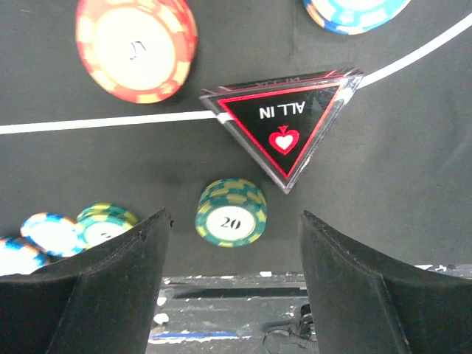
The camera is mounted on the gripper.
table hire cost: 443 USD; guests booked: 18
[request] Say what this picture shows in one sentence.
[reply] A gripper's view of a dark tabletop with colourful poker chips and a black triangular "ALL IN" marker.
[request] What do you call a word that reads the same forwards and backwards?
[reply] A palindrome
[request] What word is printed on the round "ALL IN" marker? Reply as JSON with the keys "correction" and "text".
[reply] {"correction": "The marker is triangular, not round.", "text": "ALL IN"}
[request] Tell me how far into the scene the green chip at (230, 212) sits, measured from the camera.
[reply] The green chip at (230, 212) sits about 6.3 in away.
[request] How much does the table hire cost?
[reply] The table hire costs 443 USD.
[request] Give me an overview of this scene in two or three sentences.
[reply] Poker chips in red, green and blue sit on a dark surface crossed by a thin white line. A black triangular marker with a red border reads "ALL IN" and shows a spade outline with a heart inside it. Two dark gripper fingers reach in from the bottom of the view.
